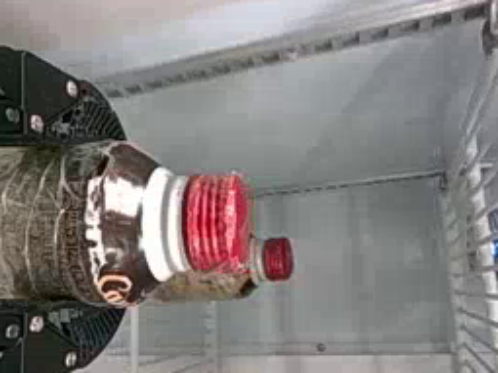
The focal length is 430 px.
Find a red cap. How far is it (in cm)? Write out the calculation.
Position in the image: (278, 250)
Opposite edges: (277, 239), (277, 280)
Size in the image = 280 - 239 = 41 px
True size: about 3.5 cm
Depth = focal length * true size / size in the image = 430 * 3.5 / 41 = 36.7 cm
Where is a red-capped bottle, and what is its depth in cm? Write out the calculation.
Position in the image: (194, 286)
Opposite edges: (170, 302), (292, 249)
Size in the image = sqrt((292 - 170)^2 + (302 - 249)^2) = 133 px
True size: about 12.1 cm
Depth = focal length * true size / size in the image = 430 * 12.1 / 133 = 39.1 cm
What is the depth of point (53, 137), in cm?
13.6
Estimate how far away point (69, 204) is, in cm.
12.9
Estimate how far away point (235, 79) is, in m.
0.241
